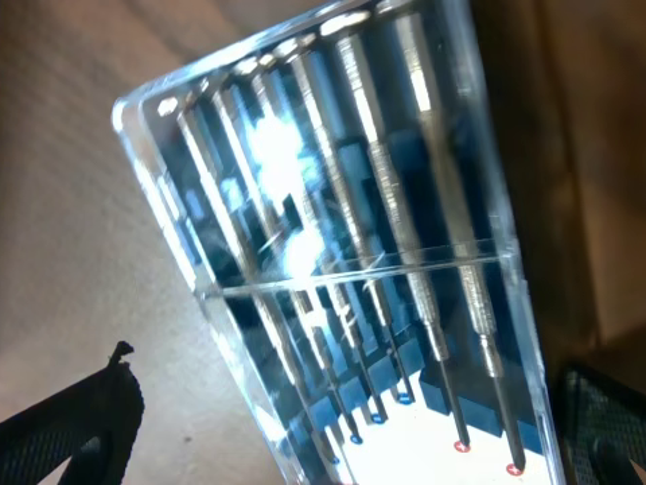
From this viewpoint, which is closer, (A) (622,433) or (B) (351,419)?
(A) (622,433)

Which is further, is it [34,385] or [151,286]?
[34,385]

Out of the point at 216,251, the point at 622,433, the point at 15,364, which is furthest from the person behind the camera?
the point at 15,364

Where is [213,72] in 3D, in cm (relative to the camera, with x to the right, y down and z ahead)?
(-2.3, -3.7, 9.5)

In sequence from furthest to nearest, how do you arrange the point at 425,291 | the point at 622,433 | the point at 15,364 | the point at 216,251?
the point at 15,364, the point at 216,251, the point at 425,291, the point at 622,433

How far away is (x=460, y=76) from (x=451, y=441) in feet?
0.29

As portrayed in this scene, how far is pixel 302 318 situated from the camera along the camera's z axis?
0.11 meters

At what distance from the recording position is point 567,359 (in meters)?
0.09

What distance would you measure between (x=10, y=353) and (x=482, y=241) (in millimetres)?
195

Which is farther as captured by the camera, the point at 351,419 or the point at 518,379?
the point at 351,419

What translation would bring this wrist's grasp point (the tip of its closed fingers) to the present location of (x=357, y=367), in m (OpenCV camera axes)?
(0.004, -0.003, 0.017)

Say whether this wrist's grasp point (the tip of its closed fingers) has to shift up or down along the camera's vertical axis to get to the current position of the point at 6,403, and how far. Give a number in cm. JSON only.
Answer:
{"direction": "down", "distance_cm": 4.0}

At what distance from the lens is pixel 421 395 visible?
10.8 cm

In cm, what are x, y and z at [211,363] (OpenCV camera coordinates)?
(-3.4, 3.7, 13.7)

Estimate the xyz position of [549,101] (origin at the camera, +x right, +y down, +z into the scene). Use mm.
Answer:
(39, -24, 73)

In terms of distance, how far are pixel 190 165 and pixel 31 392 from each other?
0.15 metres

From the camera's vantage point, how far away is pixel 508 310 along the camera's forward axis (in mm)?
89

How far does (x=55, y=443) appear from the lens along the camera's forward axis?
7.1 cm

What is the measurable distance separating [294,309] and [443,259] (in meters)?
0.04

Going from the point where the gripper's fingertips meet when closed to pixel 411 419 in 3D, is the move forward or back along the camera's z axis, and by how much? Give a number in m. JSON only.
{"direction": "forward", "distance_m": 0.018}

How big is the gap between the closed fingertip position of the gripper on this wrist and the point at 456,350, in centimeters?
2.8

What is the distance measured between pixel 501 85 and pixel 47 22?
105mm

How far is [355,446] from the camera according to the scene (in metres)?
0.12

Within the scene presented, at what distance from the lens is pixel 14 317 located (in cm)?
17.2

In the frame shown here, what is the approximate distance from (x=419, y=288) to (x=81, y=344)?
130 millimetres

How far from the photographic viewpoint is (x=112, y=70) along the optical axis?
0.10m

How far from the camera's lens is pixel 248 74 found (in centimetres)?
9.1
